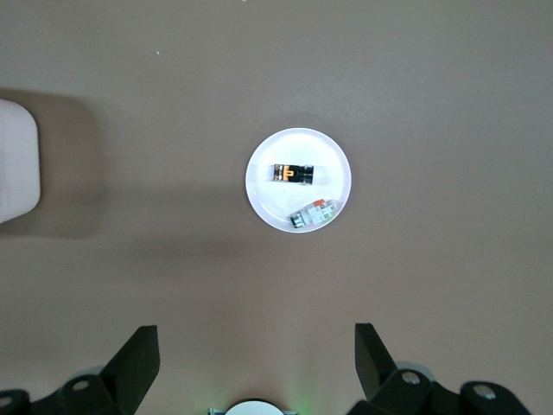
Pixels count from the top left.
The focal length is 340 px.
Report the depth value at the orange switch. [metres]
0.567 m
Does a 0.096 m opening suffice to grasp the small white plate across its width? Return a boolean.
false
What is the true 3D distance from the white box at (17, 159) to the orange switch at (293, 173)? [metres]
0.441 m
